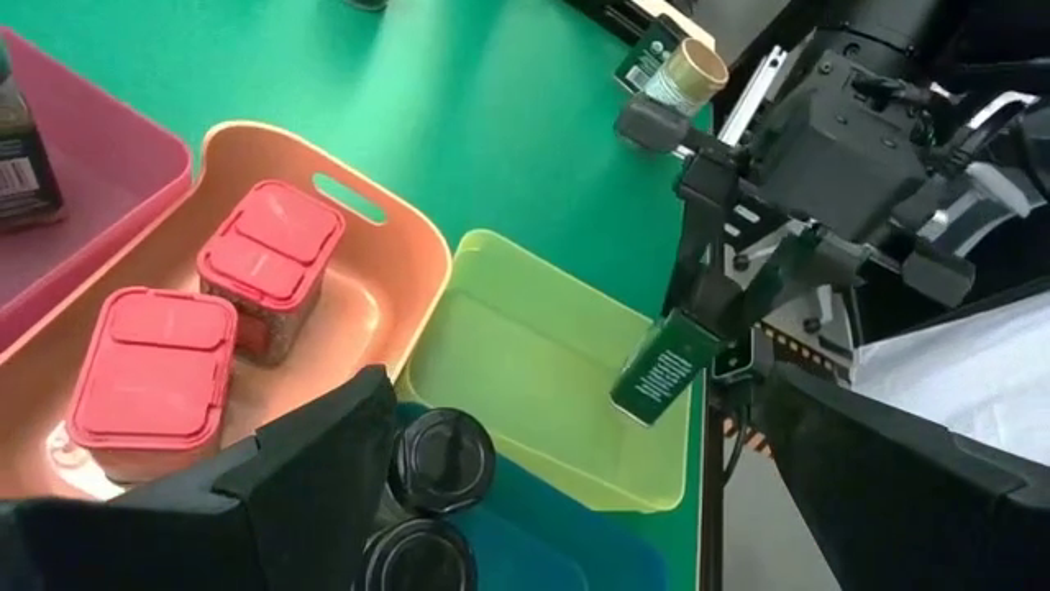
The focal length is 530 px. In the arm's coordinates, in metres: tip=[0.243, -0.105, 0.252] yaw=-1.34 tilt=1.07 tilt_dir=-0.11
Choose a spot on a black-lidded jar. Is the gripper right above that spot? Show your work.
Black-lidded jar: at (417, 557)
Where the gripper would land: (314, 565)
Gap right in the image ≈ 0.015 m
Gap up in the image ≈ -0.011 m
Image right, in the arm's axes = (cos(yaw), sin(yaw)) = (cos(-1.34), sin(-1.34)) = (0.229, -0.973)
Image up, in the arm's axes = (-sin(yaw), cos(yaw)) = (0.973, 0.229)
Move = gap right × image right + gap up × image up = 0.015 × (0.229, -0.973) + (-0.011) × (0.973, 0.229) = (-0.007, -0.017) m
Goal = tip + move = (0.243, -0.105) + (-0.007, -0.017) = (0.236, -0.122) m
Distance to move = √((-0.007)² + (-0.017)²) = 0.018 m
Lined up (within 0.02 m)? 0.018 < 0.02, so yes
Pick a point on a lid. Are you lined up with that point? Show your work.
Lid: at (155, 371)
Where the gripper would land: (314, 565)
Gap right in the image ≈ -0.091 m
Gap up in the image ≈ 0.049 m
Image right, in the arm's axes = (cos(yaw), sin(yaw)) = (cos(-1.34), sin(-1.34)) = (0.229, -0.973)
Image up, in the arm's axes = (-sin(yaw), cos(yaw)) = (0.973, 0.229)
Move = gap right × image right + gap up × image up = -0.091 × (0.229, -0.973) + 0.049 × (0.973, 0.229) = (0.027, 0.100) m
Goal = tip + move = (0.243, -0.105) + (0.027, 0.100) = (0.270, -0.005) m
Distance to move = √(0.027² + 0.100²) = 0.104 m
Lined up (within 0.02 m)? 0.104 ≥ 0.02, so no
